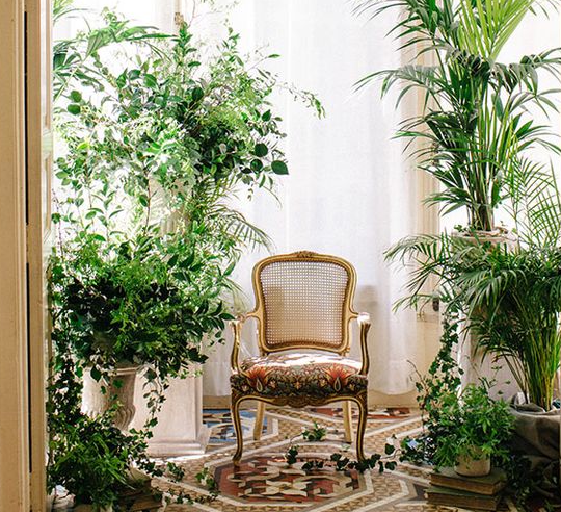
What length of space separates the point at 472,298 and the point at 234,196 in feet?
5.63

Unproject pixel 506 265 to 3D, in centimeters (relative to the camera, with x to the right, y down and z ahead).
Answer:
(90, 4, 436)

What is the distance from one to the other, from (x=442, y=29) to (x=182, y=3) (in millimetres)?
1592

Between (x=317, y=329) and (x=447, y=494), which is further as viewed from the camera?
(x=317, y=329)

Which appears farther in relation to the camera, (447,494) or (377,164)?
(377,164)

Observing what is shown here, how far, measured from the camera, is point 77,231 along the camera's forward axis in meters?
4.46

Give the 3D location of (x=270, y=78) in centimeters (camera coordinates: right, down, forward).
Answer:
(-5, -95, 588)

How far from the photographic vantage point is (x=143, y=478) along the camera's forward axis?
4498 mm

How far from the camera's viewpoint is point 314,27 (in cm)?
590

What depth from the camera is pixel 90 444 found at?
413 cm

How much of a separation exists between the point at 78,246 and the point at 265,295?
1189 mm

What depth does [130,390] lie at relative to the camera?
4.62 meters

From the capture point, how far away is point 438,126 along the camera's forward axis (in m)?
4.75

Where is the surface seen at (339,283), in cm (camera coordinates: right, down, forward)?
(29, 14, 544)

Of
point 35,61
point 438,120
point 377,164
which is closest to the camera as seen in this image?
point 35,61

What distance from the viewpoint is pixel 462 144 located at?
15.6 feet

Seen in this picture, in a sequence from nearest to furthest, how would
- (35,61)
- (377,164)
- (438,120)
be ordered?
1. (35,61)
2. (438,120)
3. (377,164)

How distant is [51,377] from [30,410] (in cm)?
21

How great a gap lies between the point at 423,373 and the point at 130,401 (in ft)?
6.71

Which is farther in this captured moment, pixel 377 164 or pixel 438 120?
pixel 377 164

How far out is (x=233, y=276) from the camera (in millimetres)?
5968

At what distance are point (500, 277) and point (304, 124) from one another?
1.97m

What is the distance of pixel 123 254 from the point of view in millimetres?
4372
